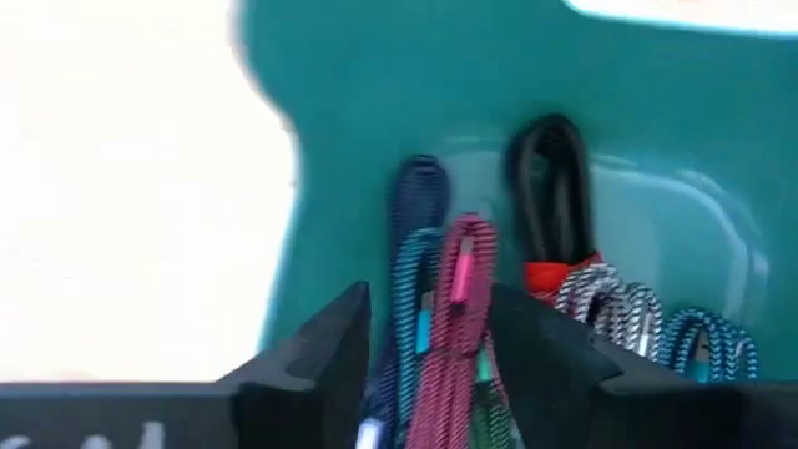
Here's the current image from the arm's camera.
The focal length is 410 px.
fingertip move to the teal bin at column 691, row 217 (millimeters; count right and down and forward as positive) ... [+110, -2, +59]
